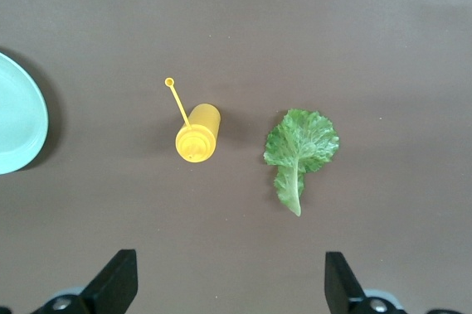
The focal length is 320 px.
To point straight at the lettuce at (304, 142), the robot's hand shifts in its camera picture up.
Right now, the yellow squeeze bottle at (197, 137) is 21.9 centimetres from the gripper tips.
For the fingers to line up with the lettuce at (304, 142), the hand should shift 9.2 centimetres right.
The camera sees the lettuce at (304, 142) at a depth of 51.3 centimetres.
